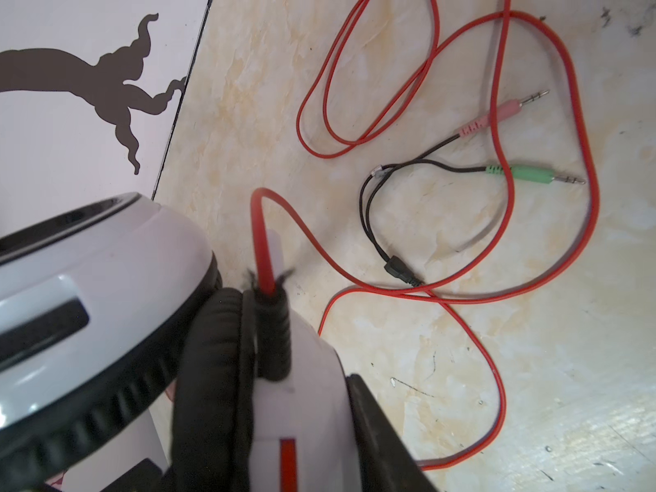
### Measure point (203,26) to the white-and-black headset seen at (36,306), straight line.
I get 0.483 m.

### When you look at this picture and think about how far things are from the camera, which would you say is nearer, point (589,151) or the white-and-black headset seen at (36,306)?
The nearer one is the white-and-black headset seen at (36,306).

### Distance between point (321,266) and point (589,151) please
It comes to 0.206 m.

